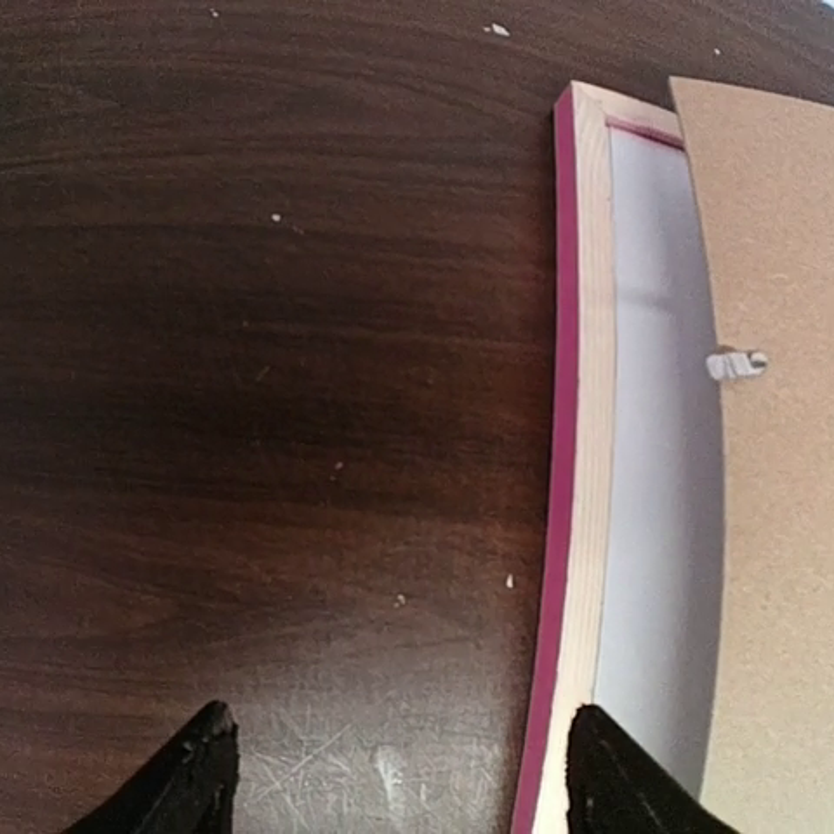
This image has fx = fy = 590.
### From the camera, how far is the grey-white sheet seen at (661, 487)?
20.9 centimeters

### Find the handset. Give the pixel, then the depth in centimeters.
no handset in this image

